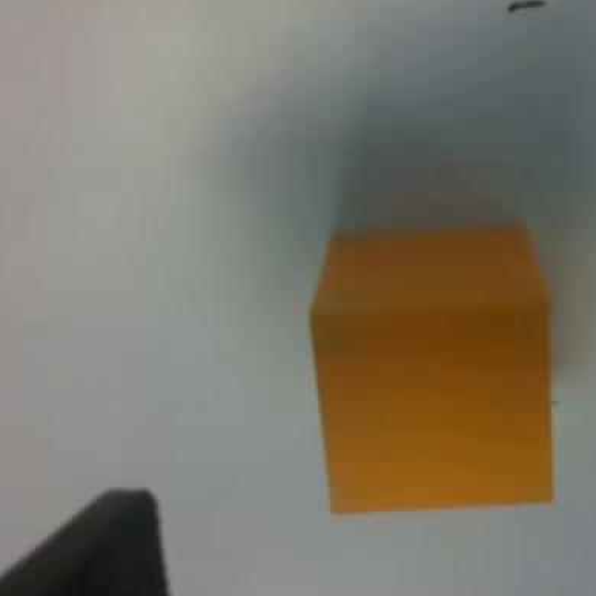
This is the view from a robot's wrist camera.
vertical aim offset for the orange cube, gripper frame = 0.9 centimeters up
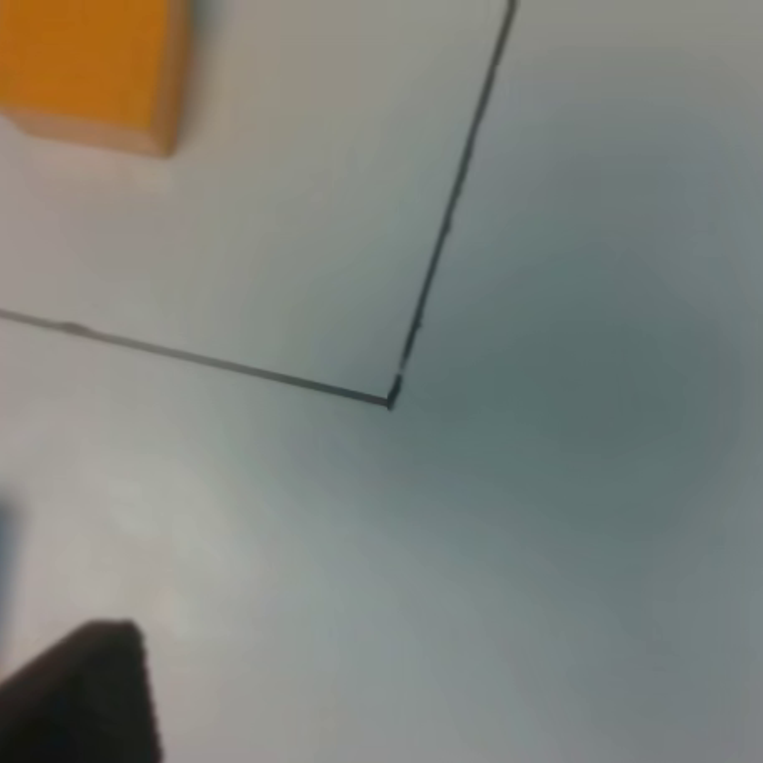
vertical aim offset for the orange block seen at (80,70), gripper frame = 5.1 centimeters up
